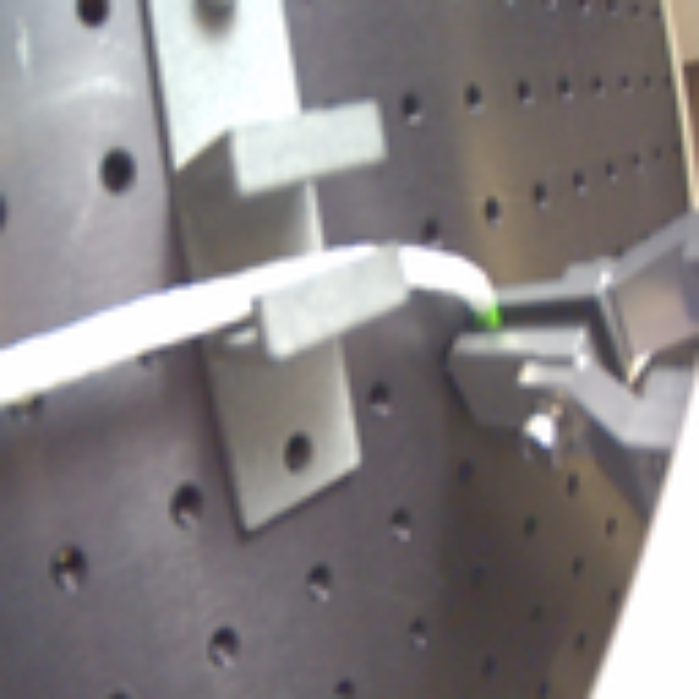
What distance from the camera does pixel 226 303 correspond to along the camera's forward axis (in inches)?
3.74

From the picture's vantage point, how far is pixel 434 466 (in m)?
0.15

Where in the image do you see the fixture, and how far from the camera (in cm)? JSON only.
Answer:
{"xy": [275, 303], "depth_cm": 8.7}

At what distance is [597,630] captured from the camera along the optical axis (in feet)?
0.68

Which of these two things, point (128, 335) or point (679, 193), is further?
point (679, 193)

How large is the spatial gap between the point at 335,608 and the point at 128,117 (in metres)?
0.09

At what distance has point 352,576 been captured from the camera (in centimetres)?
13.3

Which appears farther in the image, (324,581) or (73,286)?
(324,581)

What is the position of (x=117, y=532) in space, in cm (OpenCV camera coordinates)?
(-4.4, 2.5, 10.0)

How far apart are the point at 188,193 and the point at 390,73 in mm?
61

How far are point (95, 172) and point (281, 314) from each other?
42mm

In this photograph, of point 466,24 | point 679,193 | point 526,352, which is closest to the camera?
point 526,352

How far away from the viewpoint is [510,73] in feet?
0.55

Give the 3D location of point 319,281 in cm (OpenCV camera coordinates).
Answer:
(-0.6, -0.9, 9.2)

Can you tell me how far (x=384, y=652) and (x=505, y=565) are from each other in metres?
0.05

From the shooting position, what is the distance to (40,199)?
0.09 meters

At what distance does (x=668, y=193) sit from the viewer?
9.51 inches

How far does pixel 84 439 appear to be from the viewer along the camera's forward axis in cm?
9.6
